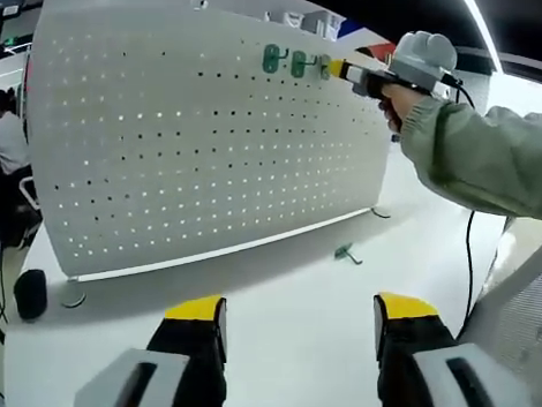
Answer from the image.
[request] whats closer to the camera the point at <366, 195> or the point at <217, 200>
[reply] The point at <217, 200>.
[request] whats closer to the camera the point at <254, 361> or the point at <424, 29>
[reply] The point at <254, 361>.
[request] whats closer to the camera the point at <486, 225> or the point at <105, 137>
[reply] The point at <105, 137>.
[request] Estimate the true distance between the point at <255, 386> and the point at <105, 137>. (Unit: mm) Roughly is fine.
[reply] 324 mm.
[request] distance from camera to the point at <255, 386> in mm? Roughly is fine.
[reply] 199 mm.
